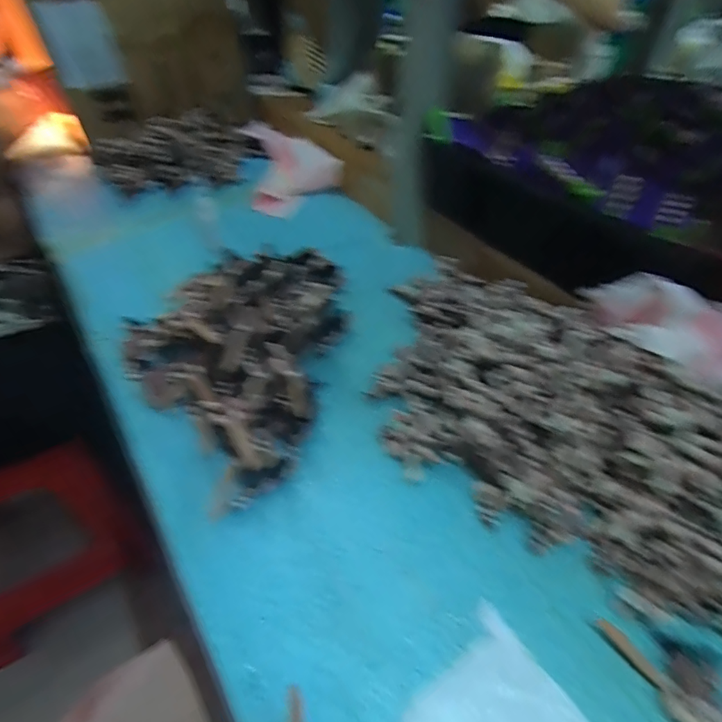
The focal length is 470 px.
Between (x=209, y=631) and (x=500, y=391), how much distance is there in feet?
0.90

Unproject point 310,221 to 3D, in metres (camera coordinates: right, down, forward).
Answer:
(-0.075, -0.208, 0.703)

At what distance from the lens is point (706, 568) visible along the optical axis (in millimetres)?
311

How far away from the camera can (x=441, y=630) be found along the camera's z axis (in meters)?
0.32

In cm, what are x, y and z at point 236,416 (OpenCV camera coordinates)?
(-10.0, 4.4, 38.0)

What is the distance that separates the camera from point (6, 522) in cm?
109.3

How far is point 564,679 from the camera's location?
0.31 m

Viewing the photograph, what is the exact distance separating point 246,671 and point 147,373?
0.909ft

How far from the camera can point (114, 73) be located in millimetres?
734

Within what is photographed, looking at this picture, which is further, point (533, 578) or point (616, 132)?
point (616, 132)

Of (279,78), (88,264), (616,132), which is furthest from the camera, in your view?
(279,78)

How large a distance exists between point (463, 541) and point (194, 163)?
0.67 meters

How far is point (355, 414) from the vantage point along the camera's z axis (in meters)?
0.44

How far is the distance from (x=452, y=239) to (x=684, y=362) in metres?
0.29

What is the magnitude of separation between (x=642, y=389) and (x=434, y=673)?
25.3 cm

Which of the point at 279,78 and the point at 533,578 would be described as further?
the point at 279,78

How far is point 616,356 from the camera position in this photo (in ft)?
1.28

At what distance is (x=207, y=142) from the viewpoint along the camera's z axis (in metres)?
0.75

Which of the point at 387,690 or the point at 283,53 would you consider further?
the point at 283,53

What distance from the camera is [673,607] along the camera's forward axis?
32.9 cm

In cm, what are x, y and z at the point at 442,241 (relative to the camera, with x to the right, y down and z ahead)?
(10.3, -15.1, 59.9)

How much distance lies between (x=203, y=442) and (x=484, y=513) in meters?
0.24

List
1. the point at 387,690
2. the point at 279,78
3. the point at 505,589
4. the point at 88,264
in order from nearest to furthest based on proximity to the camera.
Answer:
the point at 387,690, the point at 505,589, the point at 88,264, the point at 279,78
